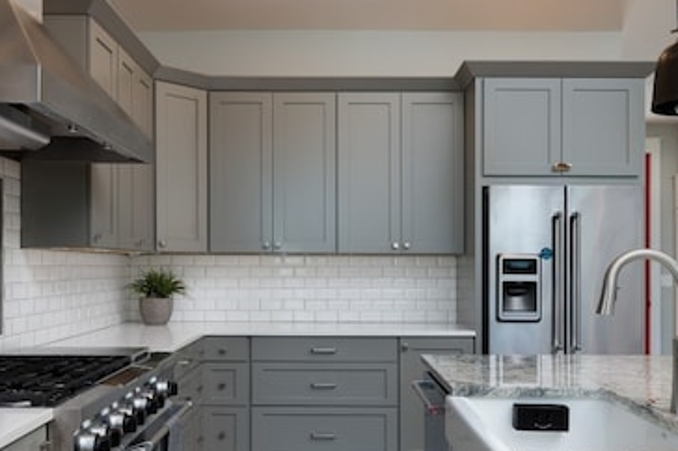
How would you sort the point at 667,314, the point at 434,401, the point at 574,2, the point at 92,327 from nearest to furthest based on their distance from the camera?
1. the point at 434,401
2. the point at 92,327
3. the point at 574,2
4. the point at 667,314

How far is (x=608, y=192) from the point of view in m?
3.89

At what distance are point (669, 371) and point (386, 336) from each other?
6.18ft

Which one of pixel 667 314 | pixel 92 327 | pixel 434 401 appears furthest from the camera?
pixel 667 314

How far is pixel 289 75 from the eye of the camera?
14.6ft

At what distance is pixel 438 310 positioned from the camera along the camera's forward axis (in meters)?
4.49

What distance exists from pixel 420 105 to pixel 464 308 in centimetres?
139

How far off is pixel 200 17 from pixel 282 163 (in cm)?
123

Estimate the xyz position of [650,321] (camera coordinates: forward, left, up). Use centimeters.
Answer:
(617, -305, -95)

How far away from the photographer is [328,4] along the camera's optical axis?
14.2 ft

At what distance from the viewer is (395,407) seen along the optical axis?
3.84m

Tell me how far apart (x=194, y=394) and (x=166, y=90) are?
1.90 metres

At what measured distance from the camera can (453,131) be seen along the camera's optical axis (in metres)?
4.26

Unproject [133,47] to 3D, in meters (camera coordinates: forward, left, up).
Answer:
(3.48, 1.15, 0.98)

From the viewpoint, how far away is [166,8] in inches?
171

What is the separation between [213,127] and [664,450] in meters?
3.38

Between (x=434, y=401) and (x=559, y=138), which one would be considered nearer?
(x=434, y=401)

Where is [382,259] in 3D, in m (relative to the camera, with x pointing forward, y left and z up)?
(4.52, -0.31, -0.25)

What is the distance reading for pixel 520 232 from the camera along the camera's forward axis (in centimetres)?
389

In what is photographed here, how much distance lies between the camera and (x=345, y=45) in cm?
464

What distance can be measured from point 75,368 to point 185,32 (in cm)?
310

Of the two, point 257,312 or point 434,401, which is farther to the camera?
point 257,312

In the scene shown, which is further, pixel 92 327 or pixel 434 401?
pixel 92 327
